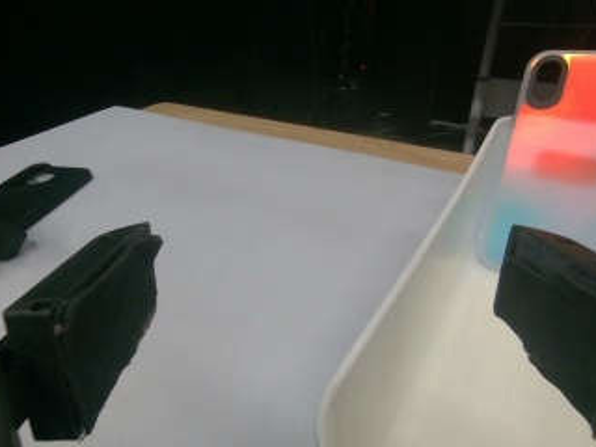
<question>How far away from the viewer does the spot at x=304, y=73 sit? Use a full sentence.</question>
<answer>Measured from the camera, the spot at x=304, y=73 is 1475 millimeters away.</answer>
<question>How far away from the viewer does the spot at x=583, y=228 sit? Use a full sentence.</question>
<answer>Measured from the camera, the spot at x=583, y=228 is 282 millimeters away.</answer>
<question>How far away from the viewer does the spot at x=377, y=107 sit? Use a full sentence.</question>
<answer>Measured from the camera, the spot at x=377, y=107 is 2156 millimeters away.</answer>
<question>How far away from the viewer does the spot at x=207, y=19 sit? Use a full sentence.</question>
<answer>Measured from the camera, the spot at x=207, y=19 is 1431 millimeters away.</answer>
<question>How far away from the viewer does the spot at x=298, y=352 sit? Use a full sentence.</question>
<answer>Measured from the camera, the spot at x=298, y=352 is 239 millimeters away.</answer>
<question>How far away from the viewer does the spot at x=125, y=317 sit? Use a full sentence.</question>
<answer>Measured from the camera, the spot at x=125, y=317 is 79 millimeters away.</answer>
